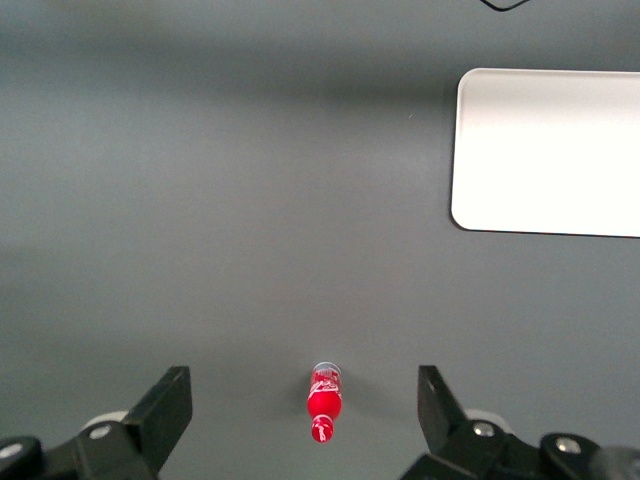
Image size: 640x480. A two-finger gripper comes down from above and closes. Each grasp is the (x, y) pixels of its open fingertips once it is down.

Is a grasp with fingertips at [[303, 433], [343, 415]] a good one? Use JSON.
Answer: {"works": true}

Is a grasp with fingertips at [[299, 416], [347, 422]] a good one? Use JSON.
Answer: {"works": true}

